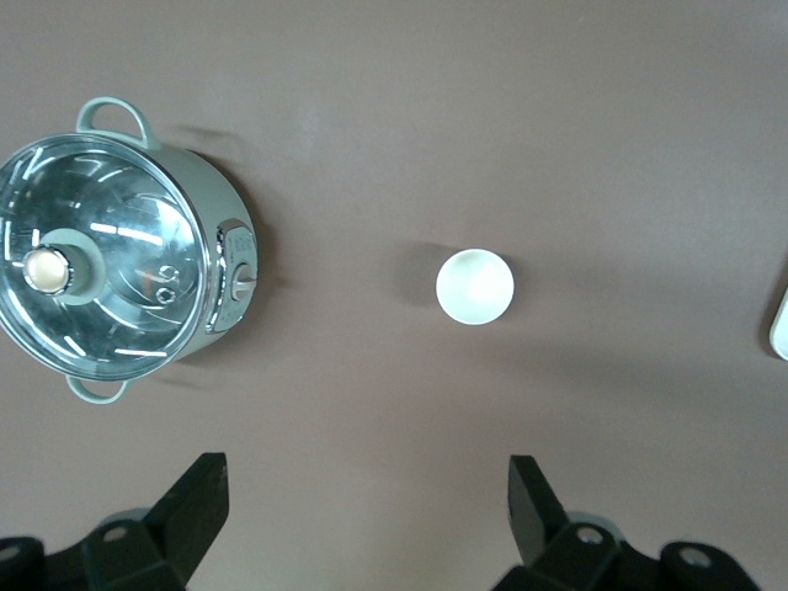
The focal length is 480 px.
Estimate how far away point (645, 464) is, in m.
0.584
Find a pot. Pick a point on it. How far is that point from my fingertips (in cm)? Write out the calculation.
Where the fingertips would meet: at (368, 481), depth ~ 16.4 cm
Pot: at (129, 261), depth ~ 51.4 cm
Ahead = object depth - fingertip depth = 51.4 - 16.4 = 35.0 cm
Right of the fingertips ~ -28.0 cm
Down from the fingertips ~ -10.5 cm
Distance = sqrt(ahead**2 + right**2 + down**2) = sqrt(35.0**2 + (-28.0)**2 + (-10.5)**2) = 46.0 cm
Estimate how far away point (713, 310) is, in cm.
54.1
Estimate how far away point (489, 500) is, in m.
0.614
